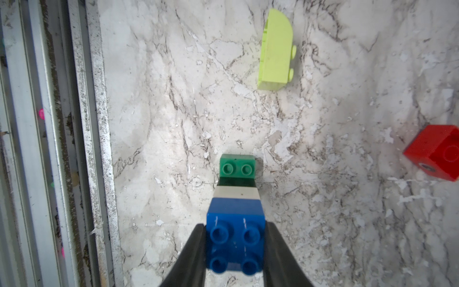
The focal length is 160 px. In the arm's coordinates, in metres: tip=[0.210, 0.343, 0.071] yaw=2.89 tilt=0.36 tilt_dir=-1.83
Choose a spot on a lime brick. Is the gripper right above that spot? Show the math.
Lime brick: pixel (275, 50)
Spot straight below the gripper: (231, 234)
Gap right in the picture ≈ 0.031 m
Gap up in the picture ≈ 0.111 m
Picture right, in the arm's axes = (cos(yaw), sin(yaw)) = (cos(2.89), sin(2.89)) = (-0.969, 0.249)
Picture up, in the arm's axes = (-sin(yaw), cos(yaw)) = (-0.249, -0.969)
Move = gap right · picture right + gap up · picture up = 0.031 · (-0.969, 0.249) + 0.111 · (-0.249, -0.969) = (-0.058, -0.100) m
Goal = tip + move = (0.210, 0.343) + (-0.058, -0.100) = (0.152, 0.243) m
Length of the move = √((-0.058)² + (-0.100)²) = 0.116 m
Lined up (within 0.02 m)? 0.116 ≥ 0.02, so no
